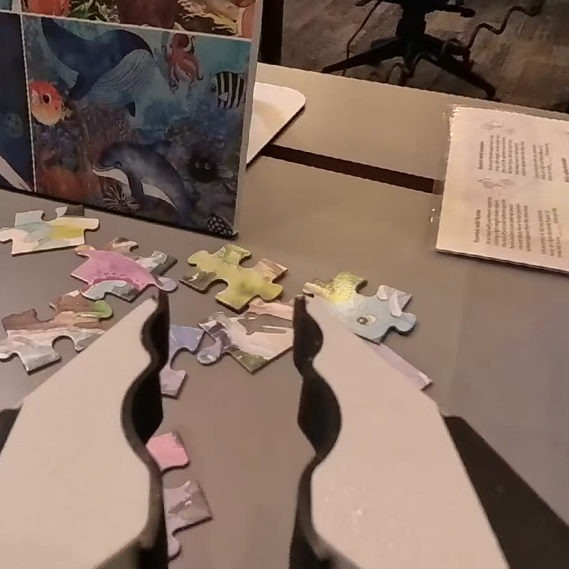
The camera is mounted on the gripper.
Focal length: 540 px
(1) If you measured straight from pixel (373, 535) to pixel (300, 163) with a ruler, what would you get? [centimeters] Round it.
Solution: 38 centimeters
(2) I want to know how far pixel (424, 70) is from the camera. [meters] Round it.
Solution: 2.44 meters
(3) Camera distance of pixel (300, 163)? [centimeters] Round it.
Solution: 43 centimeters
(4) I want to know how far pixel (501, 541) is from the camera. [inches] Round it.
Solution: 3 inches
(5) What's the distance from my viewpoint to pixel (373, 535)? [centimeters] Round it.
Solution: 7 centimeters
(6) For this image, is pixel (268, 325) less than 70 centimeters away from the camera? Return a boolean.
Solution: True
